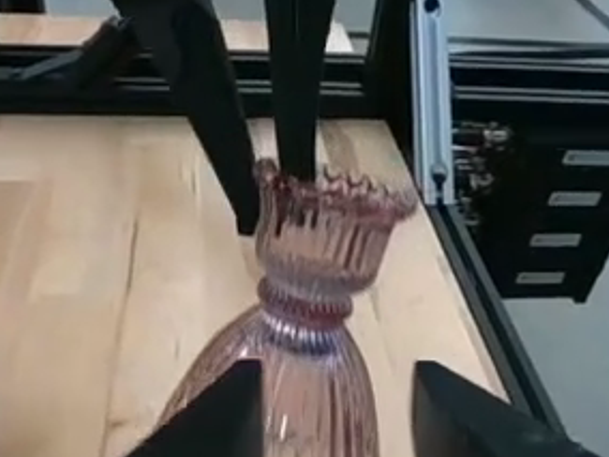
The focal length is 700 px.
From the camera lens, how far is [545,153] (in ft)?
1.880

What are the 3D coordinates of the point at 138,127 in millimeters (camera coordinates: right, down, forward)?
(-131, -78, 544)

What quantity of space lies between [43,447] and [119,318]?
8.7 cm

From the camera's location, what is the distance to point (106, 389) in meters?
0.352

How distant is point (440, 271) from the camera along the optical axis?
44.6 cm

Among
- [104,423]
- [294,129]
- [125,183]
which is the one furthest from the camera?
[125,183]

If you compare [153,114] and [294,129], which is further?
[153,114]

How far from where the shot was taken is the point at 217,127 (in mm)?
186

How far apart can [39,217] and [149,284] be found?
9.3 centimetres

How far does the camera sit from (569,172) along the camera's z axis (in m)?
0.590

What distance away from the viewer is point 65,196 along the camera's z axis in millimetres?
464

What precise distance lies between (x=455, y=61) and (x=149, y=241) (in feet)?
0.937

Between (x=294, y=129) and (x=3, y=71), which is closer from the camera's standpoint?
(x=294, y=129)

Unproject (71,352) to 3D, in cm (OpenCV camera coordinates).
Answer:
(-12.6, 6.7, 36.6)

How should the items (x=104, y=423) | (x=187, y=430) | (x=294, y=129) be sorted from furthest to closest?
(x=104, y=423) → (x=294, y=129) → (x=187, y=430)

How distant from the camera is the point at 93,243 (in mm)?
432

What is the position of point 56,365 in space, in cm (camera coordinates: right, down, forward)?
(-13.2, 7.3, 35.9)

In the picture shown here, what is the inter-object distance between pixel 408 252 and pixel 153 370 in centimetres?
18.6

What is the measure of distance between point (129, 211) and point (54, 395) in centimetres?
15.2

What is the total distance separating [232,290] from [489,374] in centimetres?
15.5

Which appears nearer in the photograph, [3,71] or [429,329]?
[429,329]

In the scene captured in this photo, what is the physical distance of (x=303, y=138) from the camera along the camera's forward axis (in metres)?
0.185

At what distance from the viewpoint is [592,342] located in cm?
145.1
